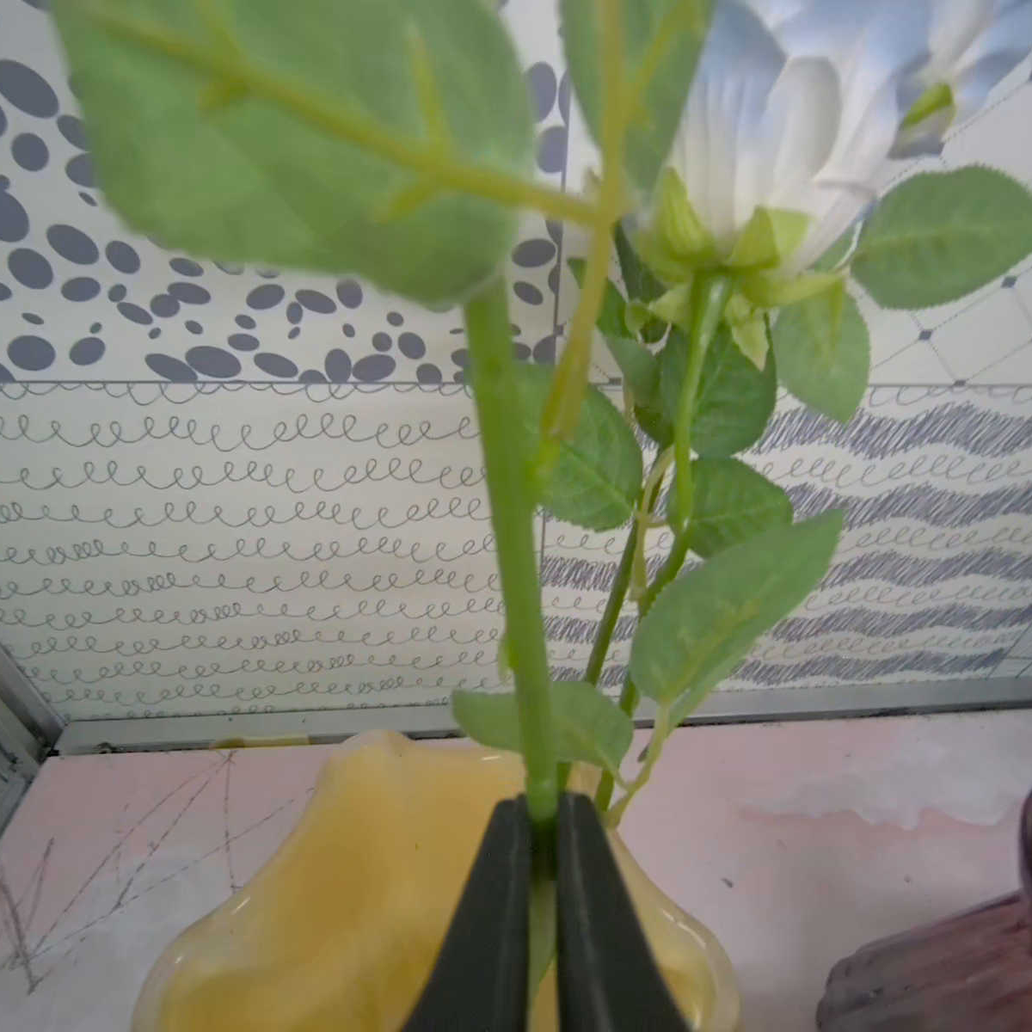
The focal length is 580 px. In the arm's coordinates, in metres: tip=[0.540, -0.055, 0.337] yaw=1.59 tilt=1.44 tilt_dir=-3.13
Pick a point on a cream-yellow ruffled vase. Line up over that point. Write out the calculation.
Cream-yellow ruffled vase: pixel (315, 955)
Spot straight below the gripper: (543, 830)
Offset right in the picture: about -0.068 m
Offset up in the picture: about 0.023 m, ignoring height (the point only appears below the landing spot because of the viewpoint)
Picture right, in the arm's axes = (cos(yaw), sin(yaw)) = (cos(1.59), sin(1.59)) = (-0.019, 1.000)
Picture up, in the arm's axes = (-sin(yaw), cos(yaw)) = (-1.000, -0.019)
Move = offset right * picture right + offset up * picture up = -0.068 * (-0.019, 1.000) + 0.023 * (-1.000, -0.019) = (-0.022, -0.068) m
New position = tip + move = (0.540, -0.055) + (-0.022, -0.068) = (0.518, -0.123) m
Distance to move = sqrt((-0.022)^2 + (-0.068)^2) = 0.071 m
Already lined up (within 0.02 m)? 0.071 >= 0.02, so no
